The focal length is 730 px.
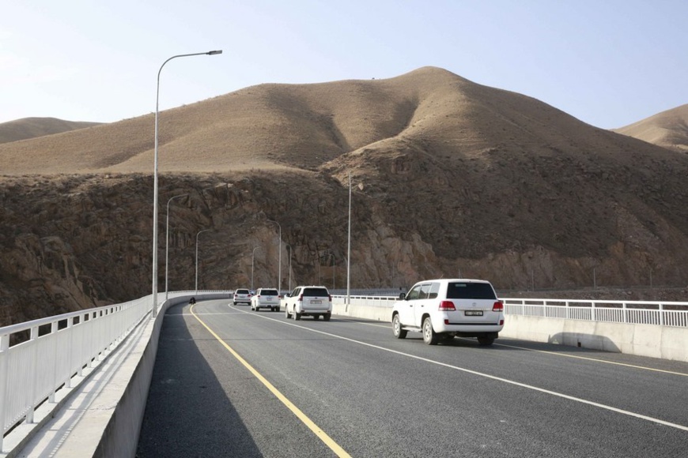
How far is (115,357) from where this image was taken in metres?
11.8

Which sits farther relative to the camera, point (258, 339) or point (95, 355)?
point (258, 339)

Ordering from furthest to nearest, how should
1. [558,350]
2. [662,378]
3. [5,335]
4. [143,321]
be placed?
[143,321] → [558,350] → [662,378] → [5,335]

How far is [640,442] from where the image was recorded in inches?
297

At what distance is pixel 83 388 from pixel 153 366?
6629 millimetres

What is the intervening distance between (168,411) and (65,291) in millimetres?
70490

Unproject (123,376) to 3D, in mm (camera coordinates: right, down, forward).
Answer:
(-2654, 1777, 8789)

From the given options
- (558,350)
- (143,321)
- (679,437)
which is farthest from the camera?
(143,321)

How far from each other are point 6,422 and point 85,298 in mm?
78113

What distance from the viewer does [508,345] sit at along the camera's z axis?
68.7ft

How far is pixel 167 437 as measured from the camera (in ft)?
26.3

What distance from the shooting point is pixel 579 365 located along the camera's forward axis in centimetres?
1520

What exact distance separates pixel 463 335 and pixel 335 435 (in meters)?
12.6

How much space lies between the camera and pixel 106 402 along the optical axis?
674 cm

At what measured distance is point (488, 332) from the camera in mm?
19891

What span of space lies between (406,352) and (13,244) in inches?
2724

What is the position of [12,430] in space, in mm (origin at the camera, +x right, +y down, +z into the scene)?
(-2603, 1585, 5723)

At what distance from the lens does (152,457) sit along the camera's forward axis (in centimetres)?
709

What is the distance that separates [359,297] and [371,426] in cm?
3926

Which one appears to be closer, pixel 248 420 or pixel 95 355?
pixel 248 420

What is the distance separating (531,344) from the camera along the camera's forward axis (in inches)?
846

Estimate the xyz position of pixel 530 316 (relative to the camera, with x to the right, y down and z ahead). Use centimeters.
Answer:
(615, 289, 2409)

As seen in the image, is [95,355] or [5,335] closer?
[5,335]
